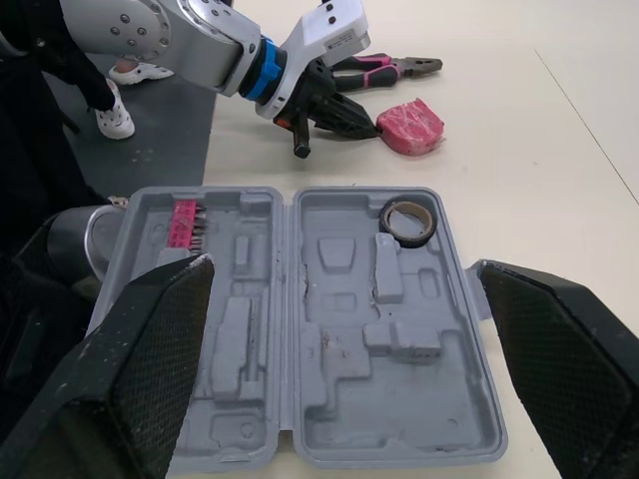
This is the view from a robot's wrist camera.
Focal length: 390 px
- narrower than 9 cm, the pink tape measure?
- yes
- Estimate the distance between the camera and the pink tape measure. No need to be exact.
- The camera is 37 cm from the pink tape measure.
